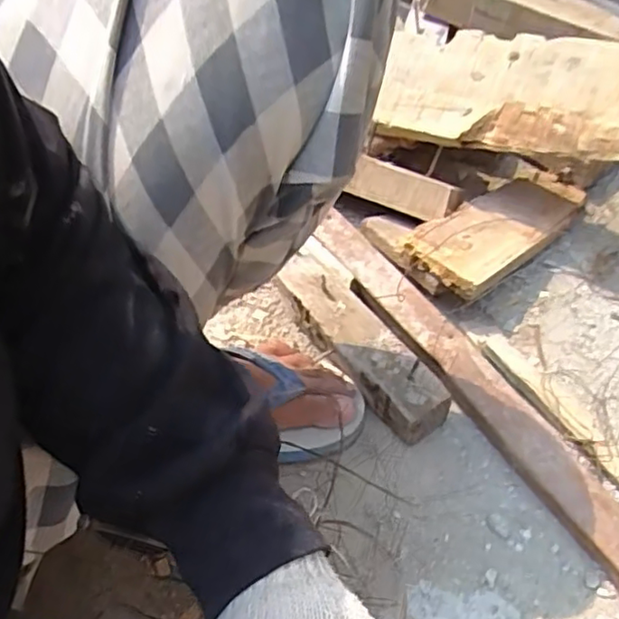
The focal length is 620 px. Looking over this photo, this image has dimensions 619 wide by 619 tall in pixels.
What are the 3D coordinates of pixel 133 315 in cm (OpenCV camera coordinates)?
(-7.5, 0.6, 28.1)

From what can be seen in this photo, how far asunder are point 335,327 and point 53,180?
310mm

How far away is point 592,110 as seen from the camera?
0.540m

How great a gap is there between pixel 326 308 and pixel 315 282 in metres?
0.031

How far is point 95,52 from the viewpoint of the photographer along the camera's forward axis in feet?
0.976

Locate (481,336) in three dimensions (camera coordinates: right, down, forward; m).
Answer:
(0.156, 0.028, 0.559)

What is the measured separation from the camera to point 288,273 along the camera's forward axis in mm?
587

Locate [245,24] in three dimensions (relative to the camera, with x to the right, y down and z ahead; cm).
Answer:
(-2.4, -10.9, 28.2)

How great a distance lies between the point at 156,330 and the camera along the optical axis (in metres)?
0.283

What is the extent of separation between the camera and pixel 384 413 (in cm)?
51.6

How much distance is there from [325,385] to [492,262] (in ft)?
0.600

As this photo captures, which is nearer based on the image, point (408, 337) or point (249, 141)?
point (249, 141)

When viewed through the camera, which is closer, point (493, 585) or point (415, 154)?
point (493, 585)

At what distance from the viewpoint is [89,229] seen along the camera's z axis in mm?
273

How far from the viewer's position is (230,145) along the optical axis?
294 mm

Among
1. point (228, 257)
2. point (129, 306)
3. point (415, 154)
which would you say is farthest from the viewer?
point (415, 154)

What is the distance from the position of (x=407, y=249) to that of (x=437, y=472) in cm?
20.4

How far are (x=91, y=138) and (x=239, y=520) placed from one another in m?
0.181

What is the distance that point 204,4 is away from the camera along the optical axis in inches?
11.26

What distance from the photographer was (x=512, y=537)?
0.454 metres

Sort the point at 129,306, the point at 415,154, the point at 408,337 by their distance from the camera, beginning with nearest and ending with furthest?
the point at 129,306
the point at 408,337
the point at 415,154

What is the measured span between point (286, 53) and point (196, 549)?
0.680 ft

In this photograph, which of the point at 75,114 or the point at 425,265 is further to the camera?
the point at 425,265
